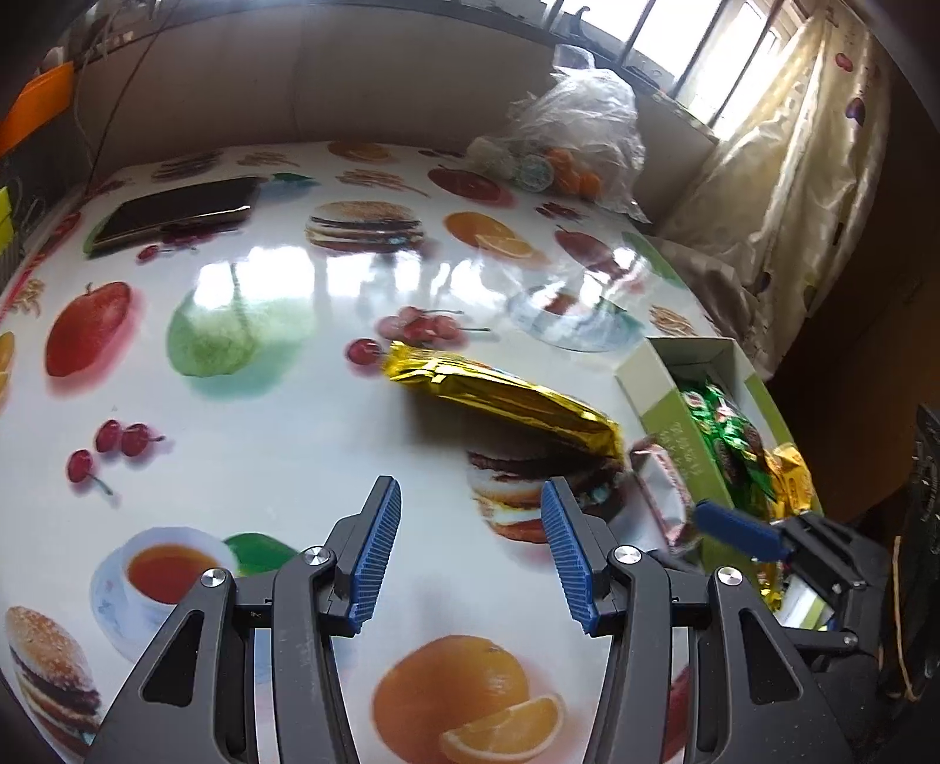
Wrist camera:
- Would light from a torch held at the gold foil snack pack near [504, 402] have to travel left or right across the picture to reach the small pink-white wrapper near [664, 494]? Format: JSON
- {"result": "right"}
- Hauling the gold foil snack pack near [504, 402] over to the small pink-white wrapper near [664, 494], which side of the gold foil snack pack near [504, 402] is the leading side, right or left? Format: JSON
- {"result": "right"}
